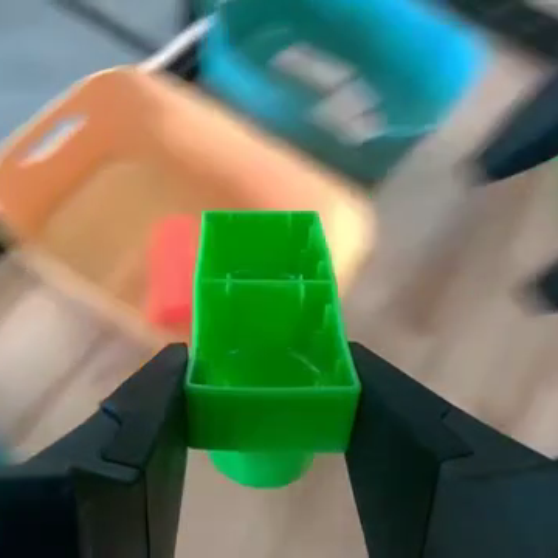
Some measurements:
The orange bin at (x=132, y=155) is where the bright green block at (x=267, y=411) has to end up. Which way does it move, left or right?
left
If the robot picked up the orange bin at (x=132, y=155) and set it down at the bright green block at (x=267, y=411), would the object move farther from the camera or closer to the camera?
closer
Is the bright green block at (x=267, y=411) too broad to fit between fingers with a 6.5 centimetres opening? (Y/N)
N
